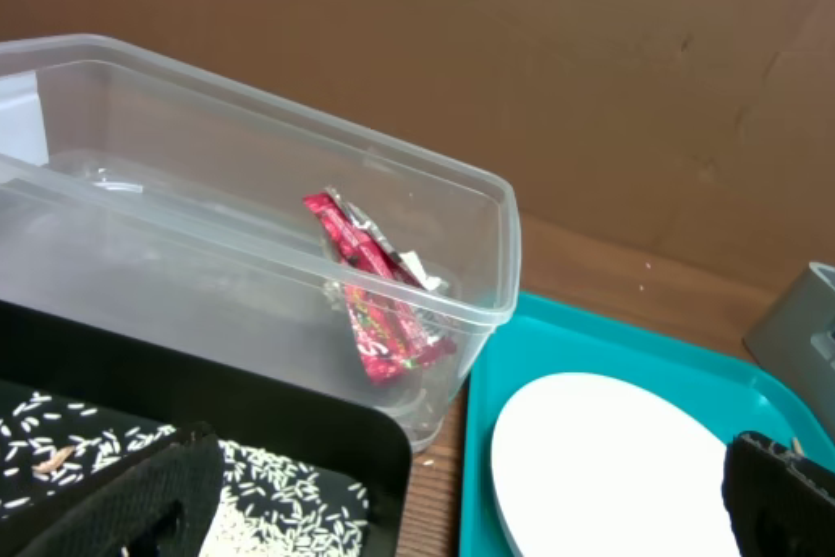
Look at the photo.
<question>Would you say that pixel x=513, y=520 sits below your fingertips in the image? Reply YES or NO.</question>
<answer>YES.</answer>
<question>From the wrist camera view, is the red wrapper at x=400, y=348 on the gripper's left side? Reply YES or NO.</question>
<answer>YES.</answer>
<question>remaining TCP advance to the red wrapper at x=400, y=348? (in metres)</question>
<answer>0.140</answer>
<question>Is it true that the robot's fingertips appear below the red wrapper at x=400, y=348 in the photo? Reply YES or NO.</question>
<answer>YES.</answer>
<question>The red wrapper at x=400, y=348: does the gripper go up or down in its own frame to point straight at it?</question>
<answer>down</answer>
